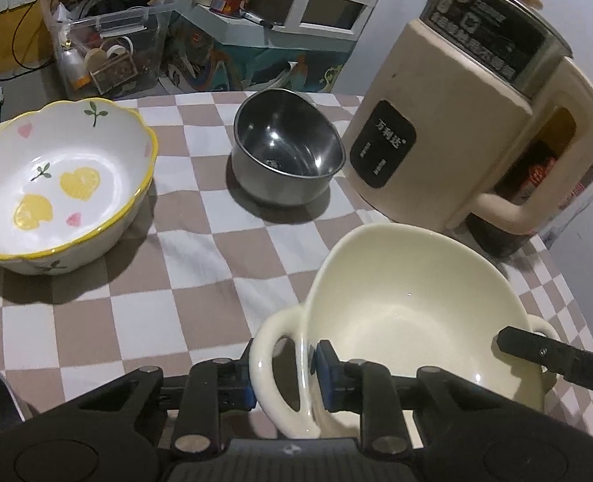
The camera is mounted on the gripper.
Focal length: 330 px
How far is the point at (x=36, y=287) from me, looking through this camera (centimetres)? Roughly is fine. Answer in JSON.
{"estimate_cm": 15}
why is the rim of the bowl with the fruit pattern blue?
The rim of that bowl is yellow, not blue.
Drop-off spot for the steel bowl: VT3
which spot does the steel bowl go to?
The steel bowl goes to VT3.
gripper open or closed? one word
Open
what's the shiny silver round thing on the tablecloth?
a small metal bowl
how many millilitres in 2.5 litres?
2500 ml
